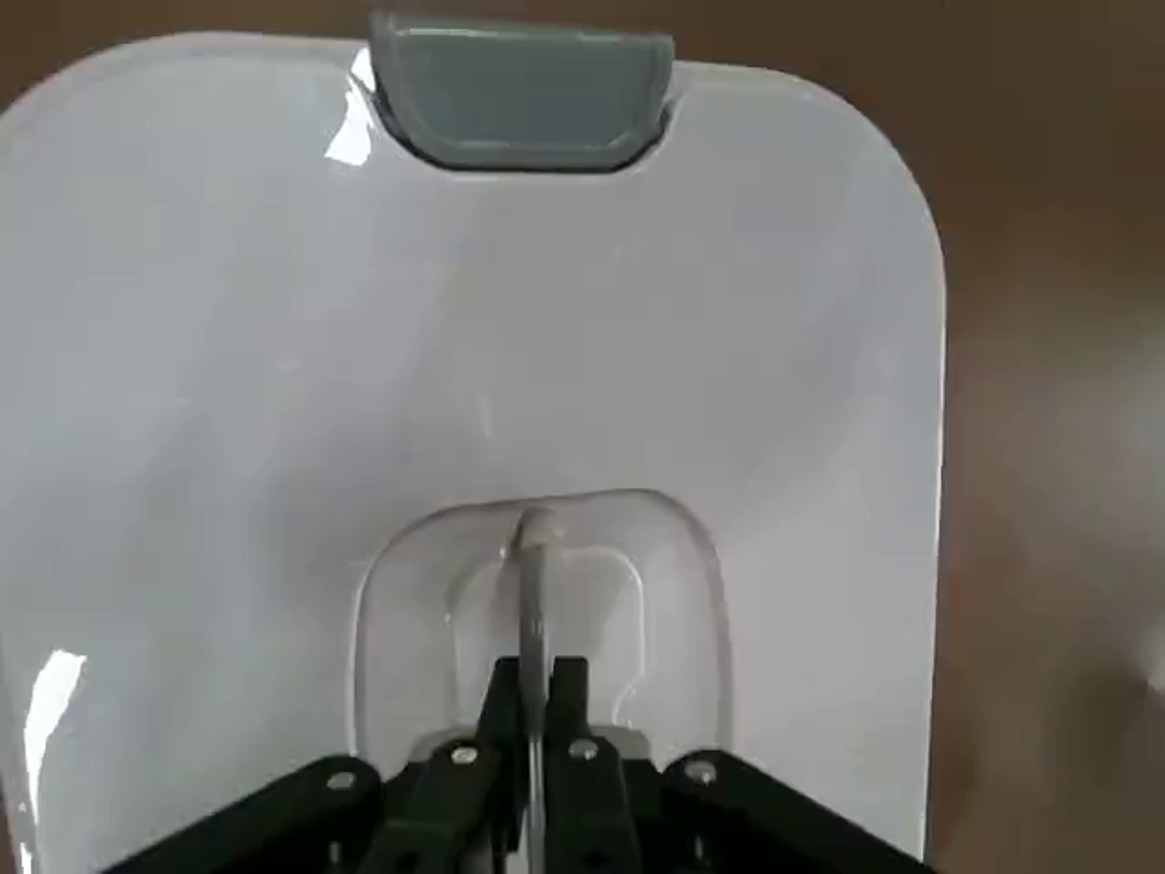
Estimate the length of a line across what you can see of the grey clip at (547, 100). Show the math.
True size ≈ 6.4 cm
Edge pixels: (375, 87), (666, 110)
Size in pixels = sqrt((666 - 375)^2 + (110 - 87)^2) = 292 px
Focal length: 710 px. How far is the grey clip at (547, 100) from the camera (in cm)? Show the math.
Distance from the camera = focal length * true size / size in pixels = 710 * 6.4 / 292 = 15.6 cm
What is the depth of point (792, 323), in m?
0.18
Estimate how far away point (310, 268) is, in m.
0.15
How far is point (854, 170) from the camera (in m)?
0.18
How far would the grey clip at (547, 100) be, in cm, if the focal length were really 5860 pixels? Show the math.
Distance from the camera = focal length * true size / size in pixels = 5860 * 6.4 / 292 = 128.4 cm
